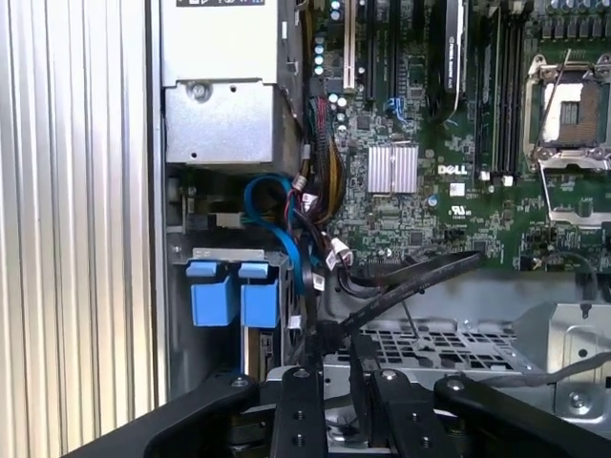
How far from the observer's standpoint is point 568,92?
12.84 inches

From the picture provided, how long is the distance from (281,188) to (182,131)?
0.094 metres

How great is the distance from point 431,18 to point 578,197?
0.204m

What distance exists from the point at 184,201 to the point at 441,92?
197 millimetres

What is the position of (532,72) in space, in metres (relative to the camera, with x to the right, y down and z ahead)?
(0.198, -0.141, 0.327)

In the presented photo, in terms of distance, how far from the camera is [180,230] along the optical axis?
0.238 meters

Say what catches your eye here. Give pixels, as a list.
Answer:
- black wire [411, 285]

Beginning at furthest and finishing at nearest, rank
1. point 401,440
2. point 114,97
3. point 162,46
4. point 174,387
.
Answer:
point 114,97
point 174,387
point 162,46
point 401,440

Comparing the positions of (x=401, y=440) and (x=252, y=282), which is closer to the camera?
(x=401, y=440)

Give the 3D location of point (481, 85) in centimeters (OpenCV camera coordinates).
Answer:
(15.1, -12.8, 32.3)

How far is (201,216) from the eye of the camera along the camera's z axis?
0.242 m

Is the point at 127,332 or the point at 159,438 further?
the point at 127,332

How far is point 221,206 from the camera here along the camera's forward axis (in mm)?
284

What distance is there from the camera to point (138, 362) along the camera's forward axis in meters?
0.400

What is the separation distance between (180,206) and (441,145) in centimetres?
23.4

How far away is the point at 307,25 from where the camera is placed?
12.73 inches

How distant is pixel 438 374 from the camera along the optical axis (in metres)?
0.278

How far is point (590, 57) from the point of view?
32.4 cm
